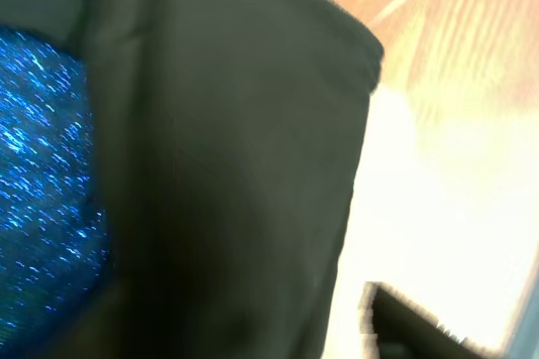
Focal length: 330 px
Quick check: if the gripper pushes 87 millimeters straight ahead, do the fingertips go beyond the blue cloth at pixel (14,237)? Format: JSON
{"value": true}
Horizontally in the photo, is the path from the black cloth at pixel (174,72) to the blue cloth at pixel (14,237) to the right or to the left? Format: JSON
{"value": "left"}
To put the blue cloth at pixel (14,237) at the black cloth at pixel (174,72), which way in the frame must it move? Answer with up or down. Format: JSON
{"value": "up"}
